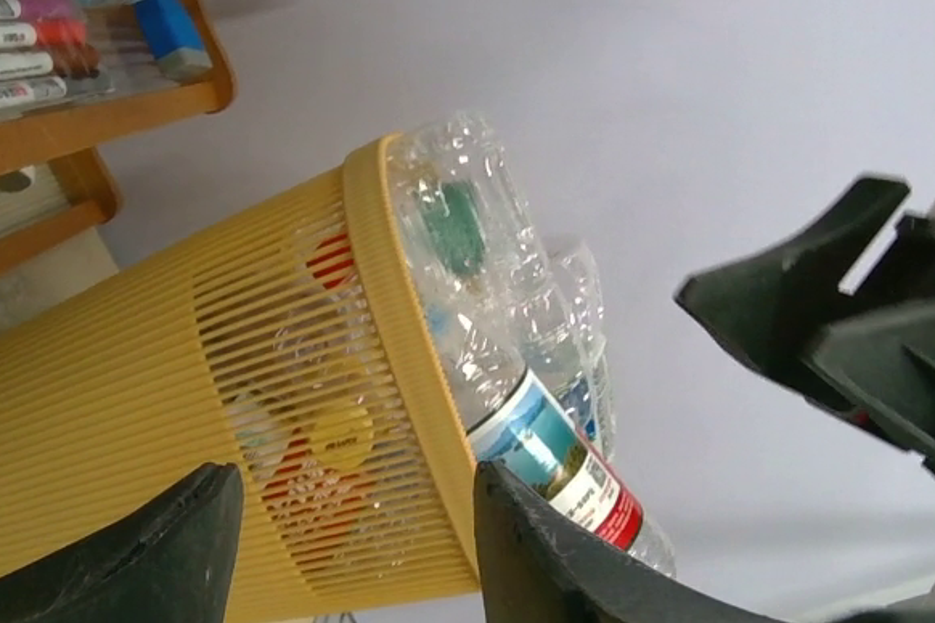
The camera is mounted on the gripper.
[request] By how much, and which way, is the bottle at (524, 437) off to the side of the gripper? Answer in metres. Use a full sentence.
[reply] The TCP must translate sideways to align with the bottle at (524, 437), by 0.065 m to the right.
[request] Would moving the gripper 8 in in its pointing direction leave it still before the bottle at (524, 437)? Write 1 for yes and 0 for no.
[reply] 0
